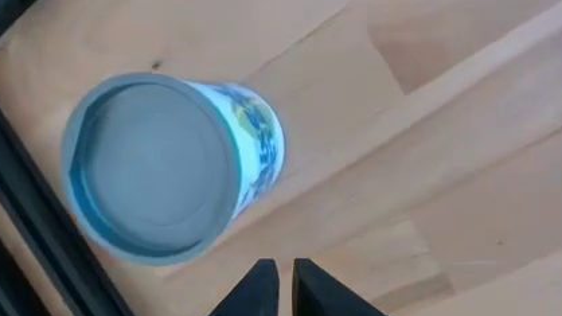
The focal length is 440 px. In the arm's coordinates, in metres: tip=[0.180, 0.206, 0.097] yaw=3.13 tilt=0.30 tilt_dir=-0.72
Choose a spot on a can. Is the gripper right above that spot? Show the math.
Can: pixel (166, 164)
Going straight down, the gripper lands at: (315, 206)
Error right in the picture: about -0.044 m
Error up in the picture: about 0.026 m
Picture right, in the arm's axes = (cos(yaw), sin(yaw)) = (cos(3.13), sin(3.13)) = (-1.000, 0.012)
Picture up, in the arm's axes = (-sin(yaw), cos(yaw)) = (-0.012, -1.000)
Move = error right * picture right + error up * picture up = -0.044 * (-1.000, 0.012) + 0.026 * (-0.012, -1.000) = (0.044, -0.027) m
New position = tip + move = (0.180, 0.206) + (0.044, -0.027) = (0.224, 0.179) m
Distance to move = sqrt(0.044^2 + (-0.027)^2) = 0.052 m
Lined up (within 0.02 m)? 0.052 >= 0.02, so no
